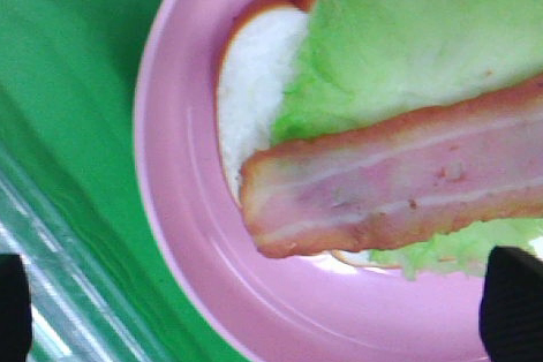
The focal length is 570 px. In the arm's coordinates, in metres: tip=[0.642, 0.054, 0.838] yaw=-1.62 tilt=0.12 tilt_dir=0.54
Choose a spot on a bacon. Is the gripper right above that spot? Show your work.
Bacon: pixel (442, 172)
Going straight down, the gripper lands at: (265, 175)
Offset right in the picture ≈ 0.058 m
Offset up in the picture ≈ 0.005 m
Picture right, in the arm's axes = (cos(yaw), sin(yaw)) = (cos(-1.62), sin(-1.62)) = (-0.049, -0.999)
Picture up, in the arm's axes = (-sin(yaw), cos(yaw)) = (0.999, -0.049)
Move = offset right * picture right + offset up * picture up = 0.058 * (-0.049, -0.999) + 0.005 * (0.999, -0.049) = (0.002, -0.058) m
Target = tip + move = (0.642, 0.054) + (0.002, -0.058) = (0.644, -0.004) m
Length of the move = sqrt(0.002^2 + (-0.058)^2) = 0.058 m
Lined up (within 0.02 m)? 0.058 >= 0.02, so no
